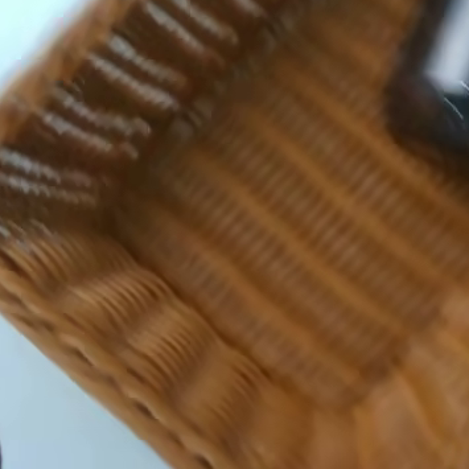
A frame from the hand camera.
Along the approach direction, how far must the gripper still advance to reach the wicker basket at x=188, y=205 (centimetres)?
17.7 centimetres.

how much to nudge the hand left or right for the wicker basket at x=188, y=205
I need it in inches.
1.4 inches left.

